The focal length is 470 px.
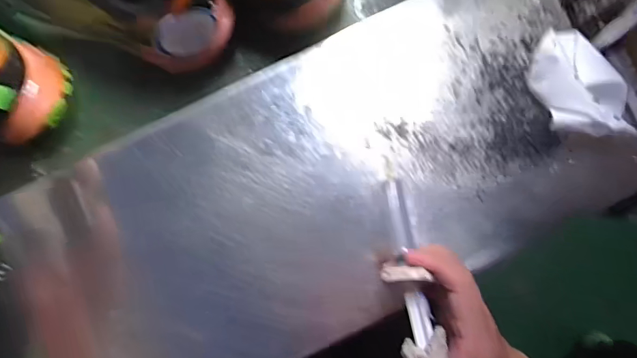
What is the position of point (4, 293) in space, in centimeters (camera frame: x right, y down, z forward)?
(-27.6, 10.1, 41.3)

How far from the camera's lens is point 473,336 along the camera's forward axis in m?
0.320

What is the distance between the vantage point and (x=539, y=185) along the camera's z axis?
41.2cm

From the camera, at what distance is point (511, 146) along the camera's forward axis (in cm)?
41.2

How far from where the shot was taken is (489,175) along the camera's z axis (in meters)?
0.412

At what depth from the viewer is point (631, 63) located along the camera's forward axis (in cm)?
40.2

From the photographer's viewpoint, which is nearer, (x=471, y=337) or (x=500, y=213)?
(x=471, y=337)

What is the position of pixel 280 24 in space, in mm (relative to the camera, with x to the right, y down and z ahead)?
(-34, -138, 428)

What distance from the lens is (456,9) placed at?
0.436m

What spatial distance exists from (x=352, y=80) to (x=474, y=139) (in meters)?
0.181

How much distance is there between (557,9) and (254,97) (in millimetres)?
282

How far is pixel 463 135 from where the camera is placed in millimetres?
412

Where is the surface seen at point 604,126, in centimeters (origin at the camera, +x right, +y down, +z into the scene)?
(23.0, -4.2, 38.3)

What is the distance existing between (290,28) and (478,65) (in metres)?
0.170

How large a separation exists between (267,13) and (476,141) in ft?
0.707

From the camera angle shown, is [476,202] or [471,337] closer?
[471,337]

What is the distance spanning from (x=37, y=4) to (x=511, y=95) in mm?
411

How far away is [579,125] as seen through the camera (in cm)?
39.5

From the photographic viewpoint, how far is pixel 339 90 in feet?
1.823

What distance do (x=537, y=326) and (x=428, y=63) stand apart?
104.6 cm
